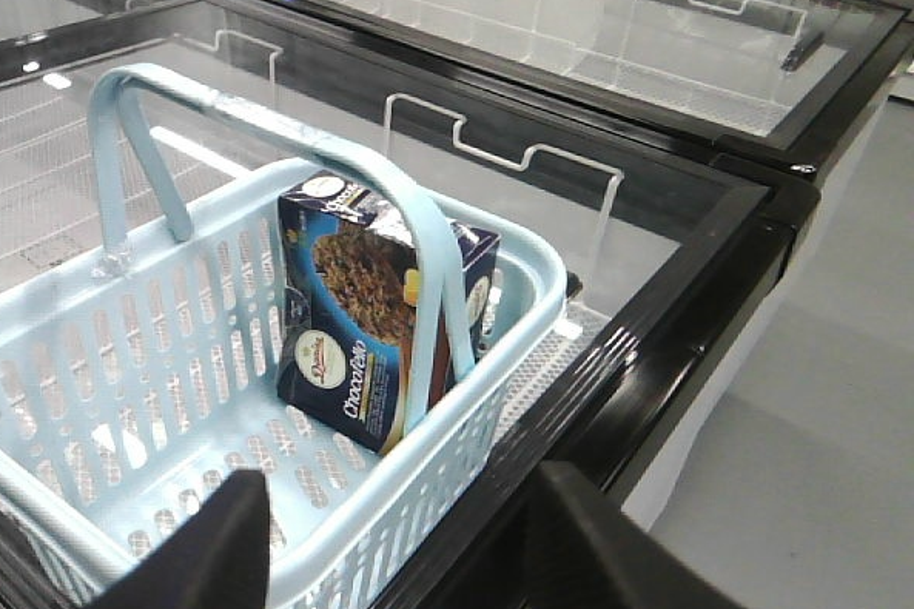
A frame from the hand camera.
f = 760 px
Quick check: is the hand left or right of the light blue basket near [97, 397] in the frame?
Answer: right
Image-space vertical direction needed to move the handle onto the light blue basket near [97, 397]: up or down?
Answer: down
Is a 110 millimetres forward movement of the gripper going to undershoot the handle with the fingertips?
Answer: yes
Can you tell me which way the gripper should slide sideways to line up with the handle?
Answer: left
